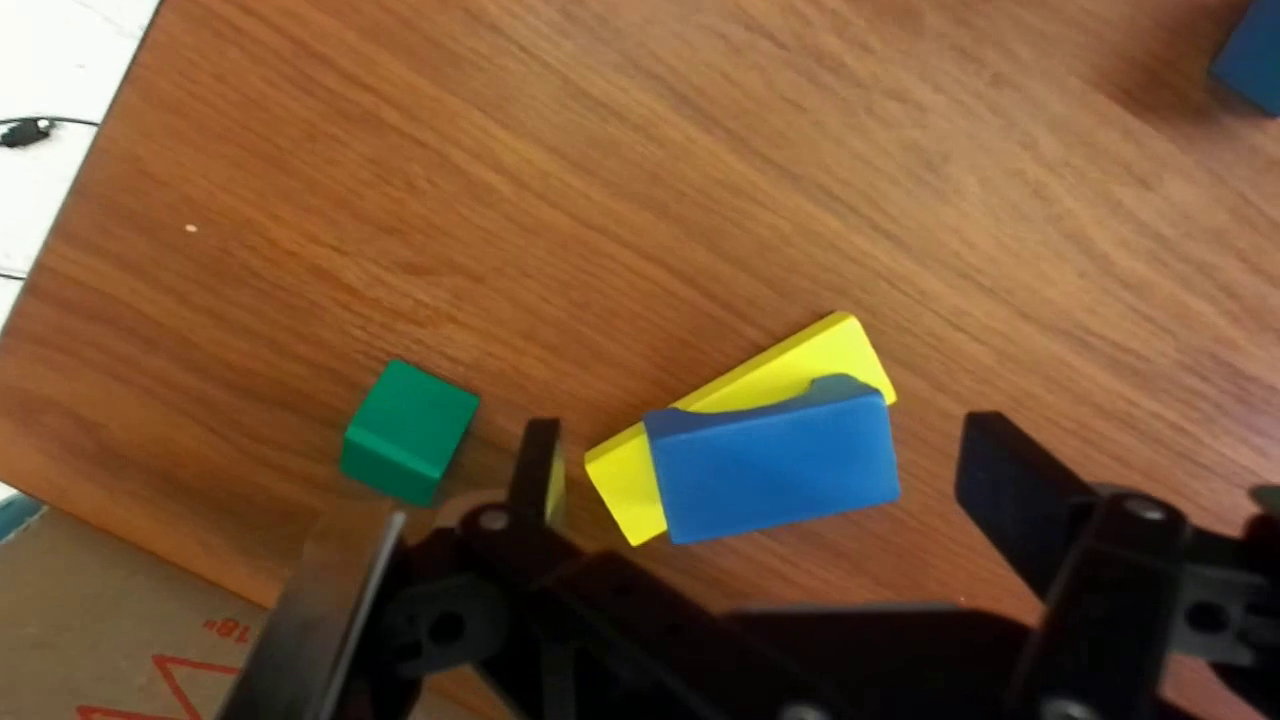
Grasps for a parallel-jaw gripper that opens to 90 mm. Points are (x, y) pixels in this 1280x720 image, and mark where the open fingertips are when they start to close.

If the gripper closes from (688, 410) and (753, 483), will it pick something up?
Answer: No

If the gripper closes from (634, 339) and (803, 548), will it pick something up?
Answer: Yes

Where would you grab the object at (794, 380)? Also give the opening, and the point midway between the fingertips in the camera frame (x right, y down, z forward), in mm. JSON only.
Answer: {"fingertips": [[697, 330], [820, 540]], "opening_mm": 74, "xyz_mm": [35, 22, 215]}

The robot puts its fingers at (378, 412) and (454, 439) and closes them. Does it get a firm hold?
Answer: No

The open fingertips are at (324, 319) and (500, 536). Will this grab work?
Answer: Yes

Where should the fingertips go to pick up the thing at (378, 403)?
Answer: [[328, 407], [491, 470]]

